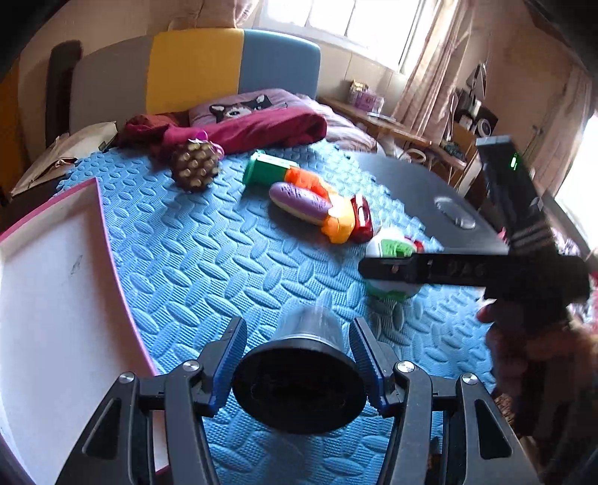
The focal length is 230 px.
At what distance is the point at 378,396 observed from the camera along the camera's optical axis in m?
0.064

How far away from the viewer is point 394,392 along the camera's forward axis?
2.50 inches

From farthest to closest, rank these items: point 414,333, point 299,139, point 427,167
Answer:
point 427,167, point 299,139, point 414,333

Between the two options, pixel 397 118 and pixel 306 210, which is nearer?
pixel 306 210

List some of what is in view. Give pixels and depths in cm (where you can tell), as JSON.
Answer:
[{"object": "tray", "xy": [56, 284]}, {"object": "dark cup", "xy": [302, 369], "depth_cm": 7.8}]

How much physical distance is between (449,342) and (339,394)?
0.176 m

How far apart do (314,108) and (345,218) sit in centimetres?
64.7

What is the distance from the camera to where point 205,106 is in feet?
2.114

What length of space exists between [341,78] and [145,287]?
155.8 cm

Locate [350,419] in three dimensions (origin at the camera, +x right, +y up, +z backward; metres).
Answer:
(0.022, -0.066, -0.078)

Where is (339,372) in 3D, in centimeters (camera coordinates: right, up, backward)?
(1.6, -4.2, -7.7)

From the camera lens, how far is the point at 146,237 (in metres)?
0.189

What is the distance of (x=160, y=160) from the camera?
0.286 metres

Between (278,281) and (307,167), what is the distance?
0.240m

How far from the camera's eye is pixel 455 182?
1.698m

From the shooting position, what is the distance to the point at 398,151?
1.068 meters

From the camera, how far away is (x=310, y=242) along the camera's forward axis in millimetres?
234

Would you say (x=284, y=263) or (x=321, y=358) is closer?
(x=321, y=358)
